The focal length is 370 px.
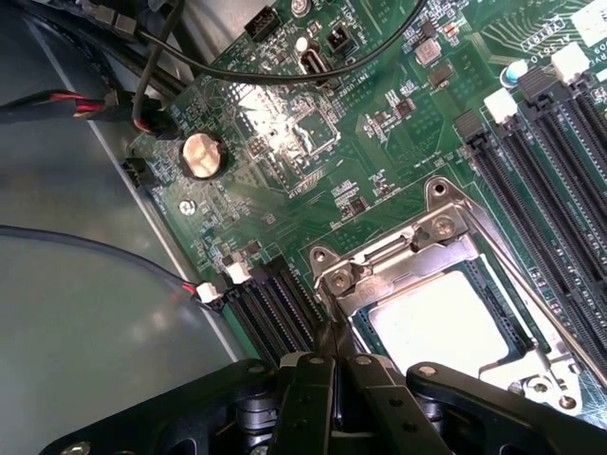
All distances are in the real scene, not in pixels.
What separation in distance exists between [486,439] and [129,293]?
137mm

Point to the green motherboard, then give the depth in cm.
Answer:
(378, 153), 14.5 cm

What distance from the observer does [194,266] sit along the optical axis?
0.620 ft

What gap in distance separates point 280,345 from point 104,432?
0.348ft

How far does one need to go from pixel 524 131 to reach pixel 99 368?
0.168 metres

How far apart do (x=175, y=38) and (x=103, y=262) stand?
113 mm

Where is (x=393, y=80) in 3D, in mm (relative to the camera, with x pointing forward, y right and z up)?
(138, 33, 56)

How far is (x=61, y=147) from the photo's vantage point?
0.161 meters

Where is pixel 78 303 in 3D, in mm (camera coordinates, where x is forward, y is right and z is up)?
(136, -83, -27)

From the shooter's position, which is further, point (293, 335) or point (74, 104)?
point (293, 335)

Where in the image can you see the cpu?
(437, 321)

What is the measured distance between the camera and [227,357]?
182 mm

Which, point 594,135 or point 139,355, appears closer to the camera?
point 594,135

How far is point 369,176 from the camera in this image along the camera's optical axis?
0.487 feet

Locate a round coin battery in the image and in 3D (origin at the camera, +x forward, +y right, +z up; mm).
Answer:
(202,156), at (167, -45, 34)

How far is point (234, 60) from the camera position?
0.157m

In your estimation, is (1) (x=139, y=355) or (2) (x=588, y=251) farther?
(1) (x=139, y=355)

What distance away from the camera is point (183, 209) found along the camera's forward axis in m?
0.182

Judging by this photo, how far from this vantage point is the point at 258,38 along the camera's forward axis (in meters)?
0.149

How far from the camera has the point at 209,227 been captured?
0.181 meters
